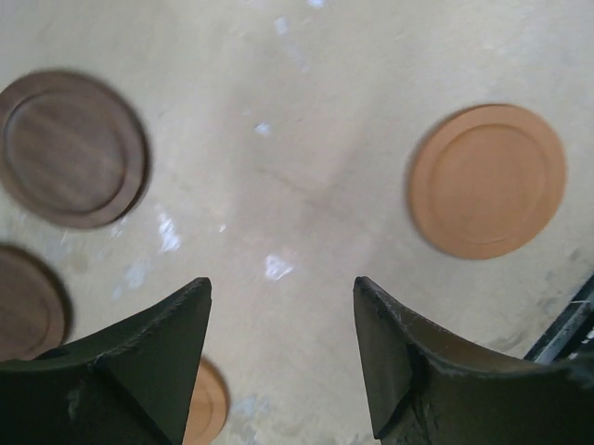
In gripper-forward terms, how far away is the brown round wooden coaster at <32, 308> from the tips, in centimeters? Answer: 3.5
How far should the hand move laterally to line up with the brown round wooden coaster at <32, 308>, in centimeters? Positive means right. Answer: -16.4
